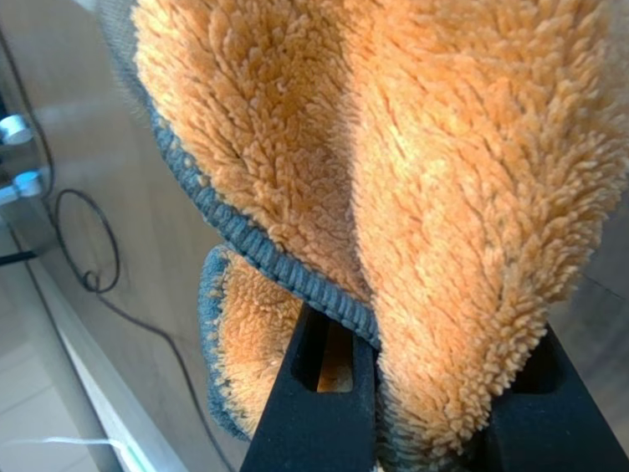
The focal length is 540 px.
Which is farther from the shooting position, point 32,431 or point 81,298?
point 32,431

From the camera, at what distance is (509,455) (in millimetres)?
68

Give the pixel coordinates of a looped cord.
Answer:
(87, 251)

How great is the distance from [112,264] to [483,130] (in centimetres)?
86.1

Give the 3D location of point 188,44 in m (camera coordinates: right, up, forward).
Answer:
(-0.015, 0.024, 0.069)

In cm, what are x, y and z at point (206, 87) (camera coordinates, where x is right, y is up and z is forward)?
(-1.4, 1.9, 7.0)

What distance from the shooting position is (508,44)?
0.06 metres

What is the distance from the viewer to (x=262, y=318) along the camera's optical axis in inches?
4.18

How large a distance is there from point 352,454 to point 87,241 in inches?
37.06

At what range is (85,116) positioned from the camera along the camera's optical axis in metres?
0.68

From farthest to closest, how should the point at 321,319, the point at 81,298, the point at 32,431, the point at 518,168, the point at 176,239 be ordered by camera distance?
the point at 32,431, the point at 81,298, the point at 176,239, the point at 321,319, the point at 518,168

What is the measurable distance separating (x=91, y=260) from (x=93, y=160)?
0.981ft

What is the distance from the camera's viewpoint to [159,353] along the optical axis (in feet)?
2.69

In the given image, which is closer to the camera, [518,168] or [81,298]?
[518,168]

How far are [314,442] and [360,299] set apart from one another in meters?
0.02

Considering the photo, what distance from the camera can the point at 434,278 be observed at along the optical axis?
69 mm

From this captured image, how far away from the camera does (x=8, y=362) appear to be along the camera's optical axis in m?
1.77

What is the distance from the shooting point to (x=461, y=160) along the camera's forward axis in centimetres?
6.4
